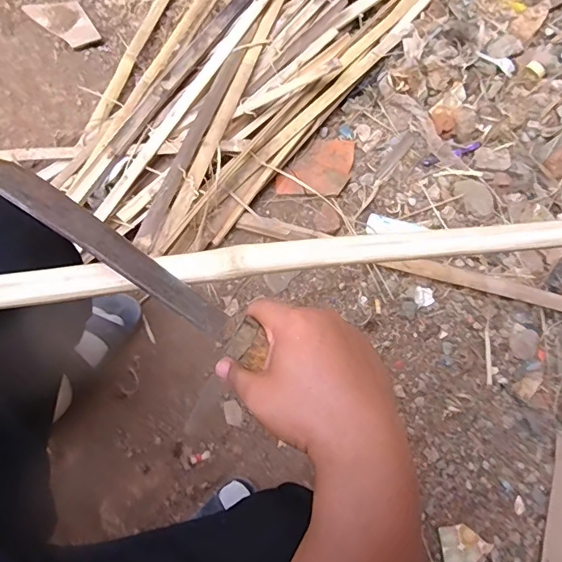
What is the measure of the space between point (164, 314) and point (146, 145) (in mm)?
295

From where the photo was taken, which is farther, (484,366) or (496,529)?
(484,366)

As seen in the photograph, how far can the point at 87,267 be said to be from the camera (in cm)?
33.6

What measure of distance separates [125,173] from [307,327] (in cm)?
59.7

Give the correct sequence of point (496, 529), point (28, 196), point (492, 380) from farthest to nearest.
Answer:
point (492, 380)
point (496, 529)
point (28, 196)

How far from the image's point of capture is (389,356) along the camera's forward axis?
0.814 metres

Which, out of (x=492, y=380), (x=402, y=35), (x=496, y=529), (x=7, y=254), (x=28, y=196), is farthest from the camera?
(x=402, y=35)

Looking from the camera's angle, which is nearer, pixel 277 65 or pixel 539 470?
pixel 539 470

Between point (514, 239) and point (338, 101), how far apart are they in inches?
24.25

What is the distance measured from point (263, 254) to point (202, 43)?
716 millimetres

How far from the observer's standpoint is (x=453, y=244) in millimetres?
370

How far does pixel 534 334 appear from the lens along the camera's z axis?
83.0 centimetres

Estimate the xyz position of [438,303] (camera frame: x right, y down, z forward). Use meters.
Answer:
(0.285, 0.039, 0.851)

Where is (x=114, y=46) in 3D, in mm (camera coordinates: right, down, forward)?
(-343, -483, 936)

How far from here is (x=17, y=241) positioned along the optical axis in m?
0.353

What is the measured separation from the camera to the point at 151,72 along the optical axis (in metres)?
0.839

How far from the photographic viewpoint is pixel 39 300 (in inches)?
12.84

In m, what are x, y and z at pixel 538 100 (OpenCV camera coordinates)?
(0.528, -0.372, 0.946)

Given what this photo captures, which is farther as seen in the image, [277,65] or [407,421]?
[277,65]

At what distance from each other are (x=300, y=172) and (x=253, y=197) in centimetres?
10.8

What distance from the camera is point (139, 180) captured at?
803 mm

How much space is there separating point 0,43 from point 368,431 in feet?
3.539

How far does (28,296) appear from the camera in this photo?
0.324 metres
